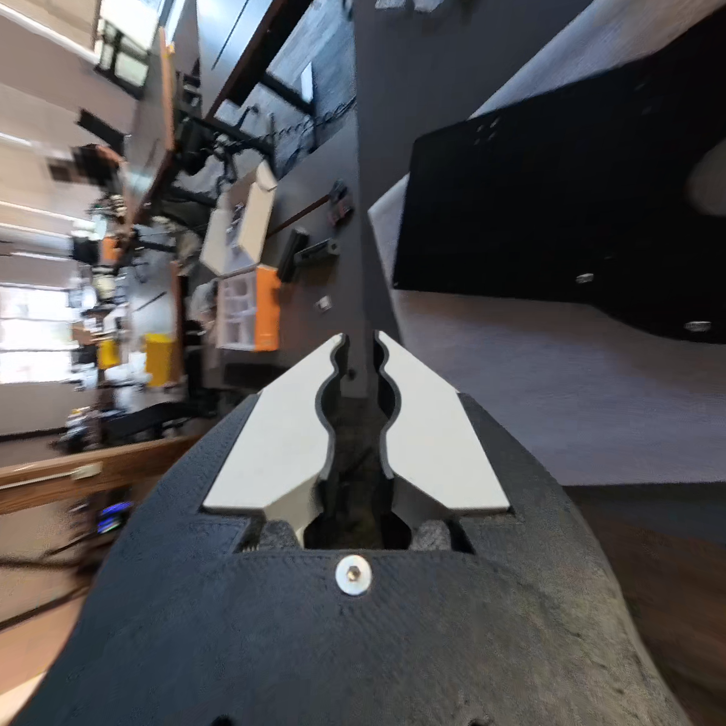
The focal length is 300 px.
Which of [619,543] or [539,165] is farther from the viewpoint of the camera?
[619,543]

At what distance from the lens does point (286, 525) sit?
0.202ft

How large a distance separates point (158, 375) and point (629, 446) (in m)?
2.209

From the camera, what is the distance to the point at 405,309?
28.9 cm

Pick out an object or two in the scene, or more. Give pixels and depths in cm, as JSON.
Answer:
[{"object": "orange-and-white box", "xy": [267, 310], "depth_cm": 107.4}, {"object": "flat black plate", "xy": [550, 220], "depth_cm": 19.6}, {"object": "dark table", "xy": [377, 118], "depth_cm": 30.8}, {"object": "grey foam sheet", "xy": [530, 393], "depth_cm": 21.4}]

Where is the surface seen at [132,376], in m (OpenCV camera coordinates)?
(-2.105, 0.126, 2.778)

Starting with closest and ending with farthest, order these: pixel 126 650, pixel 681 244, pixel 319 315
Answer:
pixel 126 650 → pixel 681 244 → pixel 319 315

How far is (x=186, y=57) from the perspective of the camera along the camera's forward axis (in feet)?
10.705

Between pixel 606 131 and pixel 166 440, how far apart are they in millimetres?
3496

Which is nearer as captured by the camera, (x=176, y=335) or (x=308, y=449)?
(x=308, y=449)

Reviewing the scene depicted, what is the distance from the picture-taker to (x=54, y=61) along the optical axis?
3.185 m

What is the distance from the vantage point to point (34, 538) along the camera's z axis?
4.761 meters

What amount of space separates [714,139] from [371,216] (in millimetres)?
235

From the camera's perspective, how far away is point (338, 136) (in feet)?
2.859

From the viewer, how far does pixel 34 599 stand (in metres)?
4.559

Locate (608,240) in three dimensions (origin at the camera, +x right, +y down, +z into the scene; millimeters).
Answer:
(141, -70, 176)

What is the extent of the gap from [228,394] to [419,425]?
318.6cm

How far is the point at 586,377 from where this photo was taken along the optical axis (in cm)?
19.2
